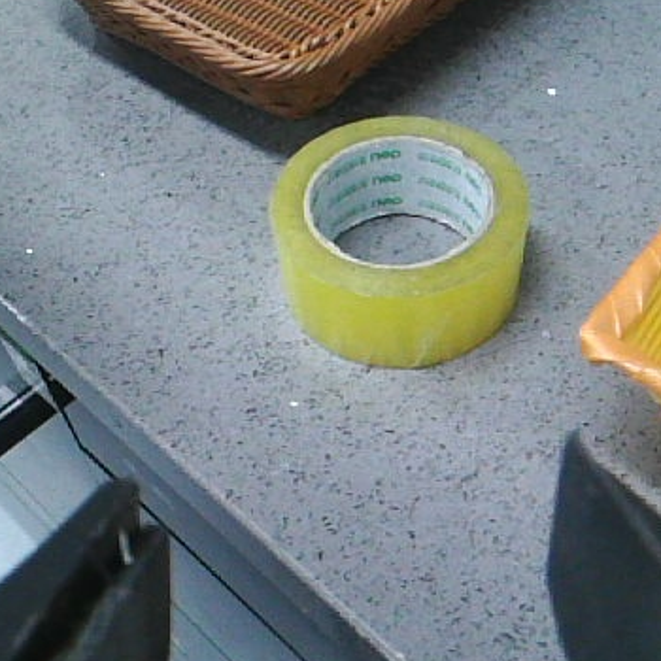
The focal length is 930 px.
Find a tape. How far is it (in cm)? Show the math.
Location: (397, 316)
Opposite edges: (278, 242), (524, 242)
Size in the image = 524 - 278 = 246 px
Physical size ≈ 10.0 cm
Depth = focal length × physical size / size in the image = 930 × 10.0 / 246 = 37.8 cm
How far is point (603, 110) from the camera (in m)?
0.498
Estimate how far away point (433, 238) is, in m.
0.446
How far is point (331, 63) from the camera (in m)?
0.448
